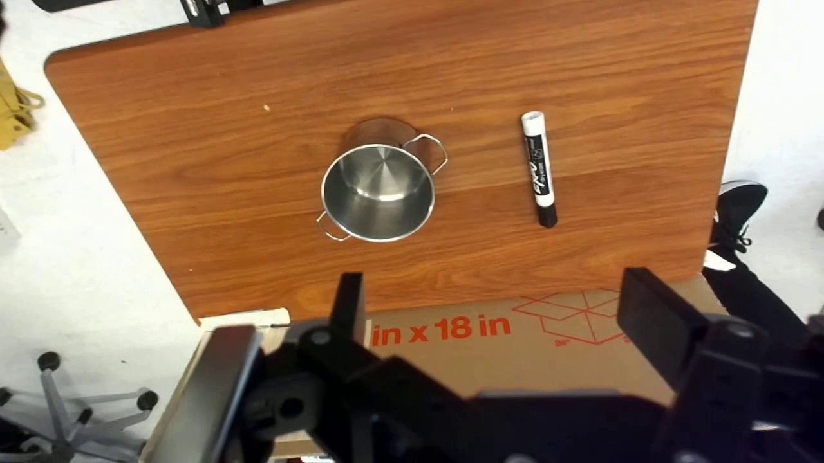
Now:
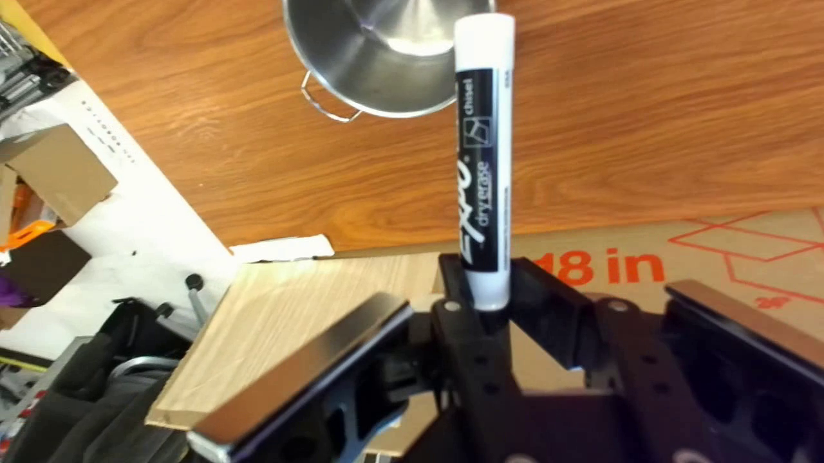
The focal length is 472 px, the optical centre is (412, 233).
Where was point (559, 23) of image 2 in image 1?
[455, 192]
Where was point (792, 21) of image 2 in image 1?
[560, 203]
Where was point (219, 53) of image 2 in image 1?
[240, 185]
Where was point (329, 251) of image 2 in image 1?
[286, 320]
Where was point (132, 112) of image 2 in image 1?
[152, 216]
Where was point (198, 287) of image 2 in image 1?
[53, 366]
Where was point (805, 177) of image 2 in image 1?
[575, 274]
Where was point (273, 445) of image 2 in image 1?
on the gripper
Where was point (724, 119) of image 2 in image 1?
[536, 244]
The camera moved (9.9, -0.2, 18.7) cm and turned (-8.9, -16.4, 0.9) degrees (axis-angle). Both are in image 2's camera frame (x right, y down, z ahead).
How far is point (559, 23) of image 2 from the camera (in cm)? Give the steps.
In image 1: (455, 192)
Lens distortion: small
Corrected for the turn = (455, 192) rotated by (8.9, 16.4, -0.9) degrees = (601, 108)
Shift in y = 108 - 23 = 85 px
Pixels from centre = 108 - 233 = -125 px
Depth = (focal length * move down - pixels from centre * move ahead) / shift = (472 * (-0.2) - (-125) * 18.7) / 85 = (-94.4 - (-2337.5)) / 85 = 2243.1 / 85 = 26.4 cm
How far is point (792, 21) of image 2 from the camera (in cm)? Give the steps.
In image 1: (560, 203)
Lens distortion: small
Corrected for the turn = (560, 203) rotated by (8.9, 16.4, -0.9) degrees = (733, 113)
Shift in y = 113 - 21 = 92 px
Pixels from centre = 113 - 233 = -120 px
Depth = (focal length * move down - pixels from centre * move ahead) / shift = (472 * (-0.2) - (-120) * 18.7) / 92 = (-94.4 - (-2244)) / 92 = 2149.6 / 92 = 23.4 cm
